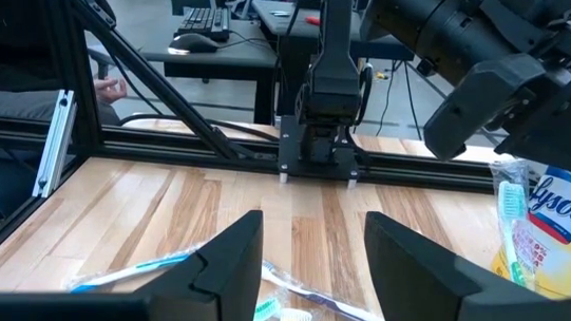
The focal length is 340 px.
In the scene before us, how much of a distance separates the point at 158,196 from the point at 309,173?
21.9 centimetres

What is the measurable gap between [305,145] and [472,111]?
380 mm

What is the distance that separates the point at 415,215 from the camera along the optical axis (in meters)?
0.488

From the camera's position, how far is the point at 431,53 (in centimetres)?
22.8

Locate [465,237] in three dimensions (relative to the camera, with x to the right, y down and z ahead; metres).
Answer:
(0.243, 0.103, 0.460)

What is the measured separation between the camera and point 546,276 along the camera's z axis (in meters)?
0.316

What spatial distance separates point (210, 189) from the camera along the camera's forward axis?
493 millimetres

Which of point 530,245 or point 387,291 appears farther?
point 530,245

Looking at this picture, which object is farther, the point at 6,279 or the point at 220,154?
the point at 220,154

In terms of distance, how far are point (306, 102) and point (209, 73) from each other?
0.476 m

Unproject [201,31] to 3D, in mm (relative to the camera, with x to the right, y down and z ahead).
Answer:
(-237, -362, 959)

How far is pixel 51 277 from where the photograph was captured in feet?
1.105

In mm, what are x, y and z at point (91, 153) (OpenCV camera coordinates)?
(-305, -11, 530)

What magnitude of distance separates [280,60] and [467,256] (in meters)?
0.641

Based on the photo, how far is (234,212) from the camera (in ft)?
1.489

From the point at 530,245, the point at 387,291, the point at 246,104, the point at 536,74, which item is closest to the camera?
the point at 387,291

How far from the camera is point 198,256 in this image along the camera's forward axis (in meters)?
0.073

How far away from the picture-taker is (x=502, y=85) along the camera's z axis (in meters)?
0.148

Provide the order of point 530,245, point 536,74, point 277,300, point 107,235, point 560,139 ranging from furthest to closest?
point 107,235 > point 277,300 > point 530,245 > point 560,139 > point 536,74

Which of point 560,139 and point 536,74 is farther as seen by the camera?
point 560,139

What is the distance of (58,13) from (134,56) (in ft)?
0.321

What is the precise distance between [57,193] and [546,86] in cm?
52.2

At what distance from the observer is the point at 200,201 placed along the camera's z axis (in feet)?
1.529
